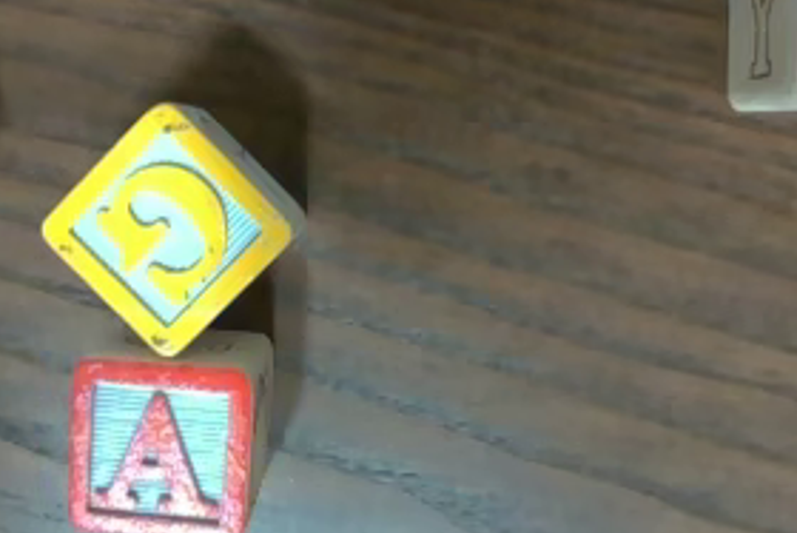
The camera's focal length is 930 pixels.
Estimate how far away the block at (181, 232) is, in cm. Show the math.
True size ≈ 3.0 cm
Edges: (105, 156), (240, 291)
Size in pixels = √((240 - 105)² + (291 - 156)²) = 191 px
Distance = focal length × true size / size in pixels = 930 × 3.0 / 191 = 14.6 cm
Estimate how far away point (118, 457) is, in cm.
15.2
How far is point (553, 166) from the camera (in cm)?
17.1
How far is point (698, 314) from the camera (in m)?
0.173
